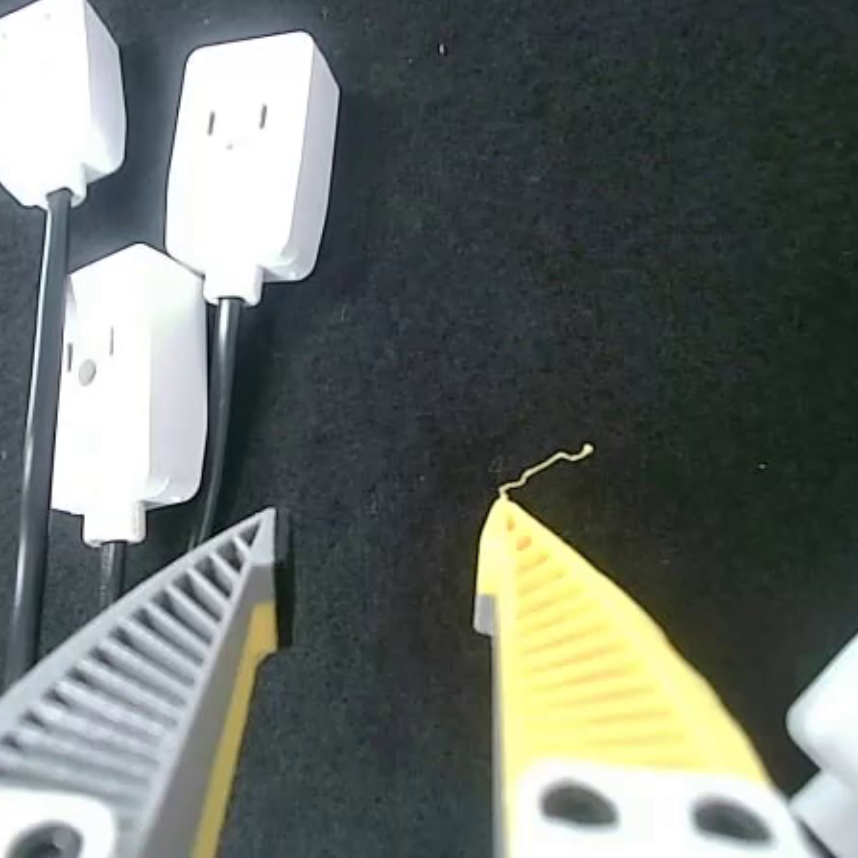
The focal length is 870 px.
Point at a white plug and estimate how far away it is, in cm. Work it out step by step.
Location: (260, 98)
Opposite edges: (236, 297), (265, 37)
Span in pixels = √((265 - 236)² + (297 - 37)²) = 262 px
Physical span ≈ 5.4 cm
Depth = focal length × physical span / span in pixels = 870 × 5.4 / 262 = 17.9 cm
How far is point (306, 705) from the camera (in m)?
0.156
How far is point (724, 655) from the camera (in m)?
0.139
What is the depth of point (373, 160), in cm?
18.5
